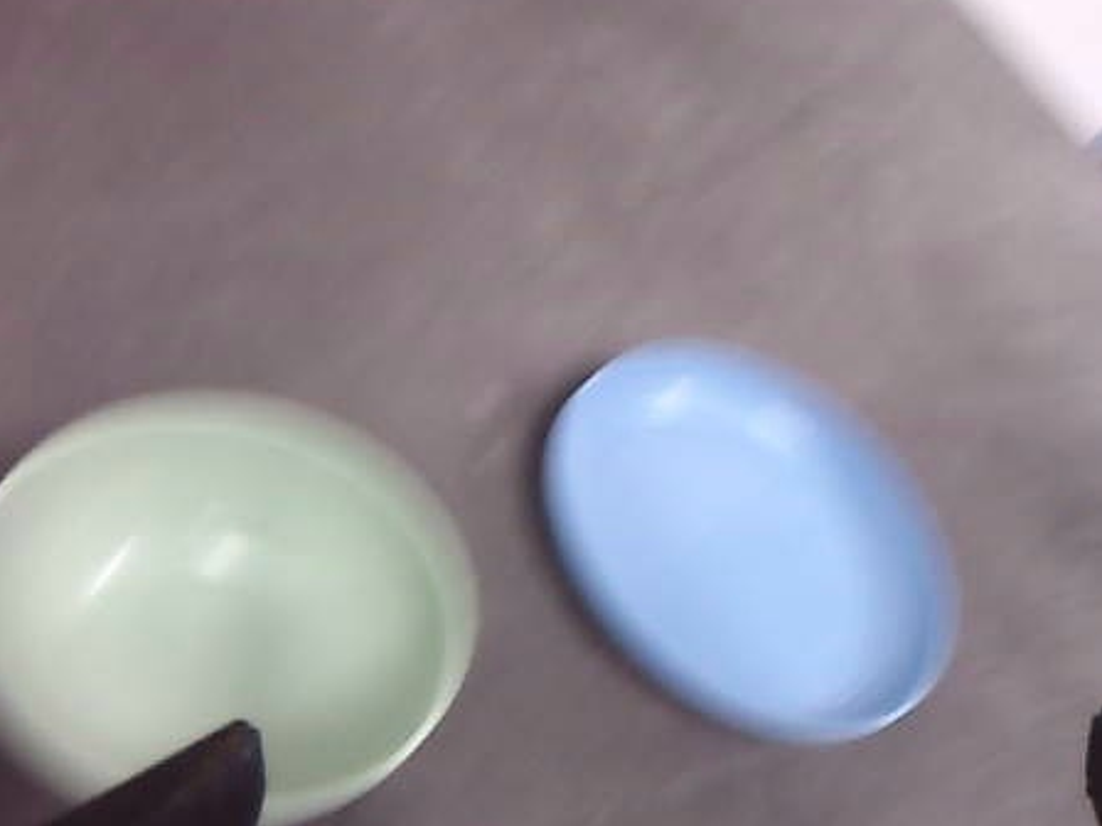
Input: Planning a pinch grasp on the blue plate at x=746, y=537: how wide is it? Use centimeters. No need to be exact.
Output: roughly 20 cm
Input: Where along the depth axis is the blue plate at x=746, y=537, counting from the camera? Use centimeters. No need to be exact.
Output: roughly 52 cm
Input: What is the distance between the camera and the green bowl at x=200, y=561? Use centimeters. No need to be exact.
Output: roughly 38 cm
